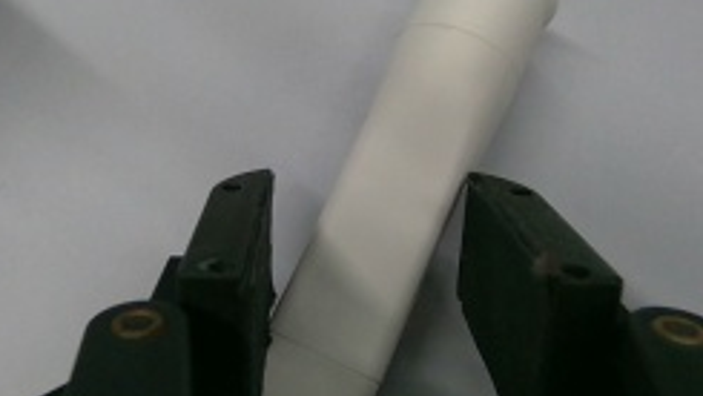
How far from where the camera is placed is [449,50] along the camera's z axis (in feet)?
0.354

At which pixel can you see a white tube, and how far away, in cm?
[417,162], 8.7 cm

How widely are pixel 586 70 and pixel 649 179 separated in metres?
0.026

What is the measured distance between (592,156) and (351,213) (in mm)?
63

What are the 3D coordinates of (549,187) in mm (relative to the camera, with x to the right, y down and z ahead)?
(38, -2, 124)

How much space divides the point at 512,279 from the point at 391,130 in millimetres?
28

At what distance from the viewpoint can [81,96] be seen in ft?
0.430

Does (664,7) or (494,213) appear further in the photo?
(664,7)

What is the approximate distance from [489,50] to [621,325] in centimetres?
5.5

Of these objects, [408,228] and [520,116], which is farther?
[520,116]

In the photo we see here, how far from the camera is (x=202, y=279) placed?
0.068m

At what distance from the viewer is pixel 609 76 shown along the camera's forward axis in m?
0.131

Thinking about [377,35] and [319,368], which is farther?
[377,35]

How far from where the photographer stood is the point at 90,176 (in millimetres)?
126

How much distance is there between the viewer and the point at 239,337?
0.069 m

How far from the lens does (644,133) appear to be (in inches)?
5.02

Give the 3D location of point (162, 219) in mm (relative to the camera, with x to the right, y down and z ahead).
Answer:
(-38, 4, 123)

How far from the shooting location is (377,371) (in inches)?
3.21
